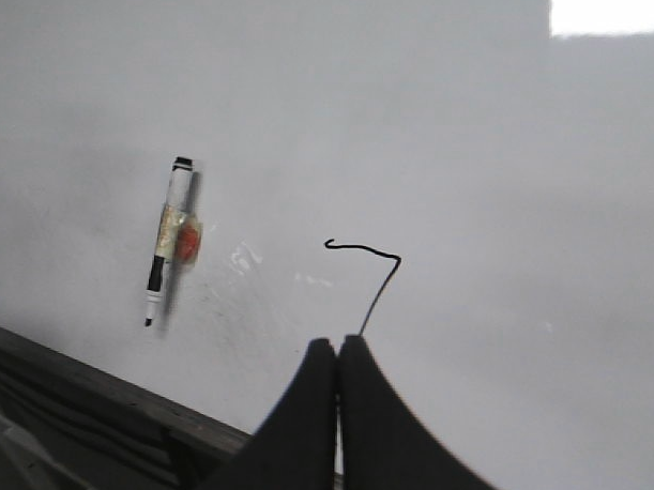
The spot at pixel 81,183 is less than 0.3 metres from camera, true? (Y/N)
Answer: N
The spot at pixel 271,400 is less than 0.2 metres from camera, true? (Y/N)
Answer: N
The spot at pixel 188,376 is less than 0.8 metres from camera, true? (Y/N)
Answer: Y
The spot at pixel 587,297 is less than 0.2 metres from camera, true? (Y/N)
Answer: N
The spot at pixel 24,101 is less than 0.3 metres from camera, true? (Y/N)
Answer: N
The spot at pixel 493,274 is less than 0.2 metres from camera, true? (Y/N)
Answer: N
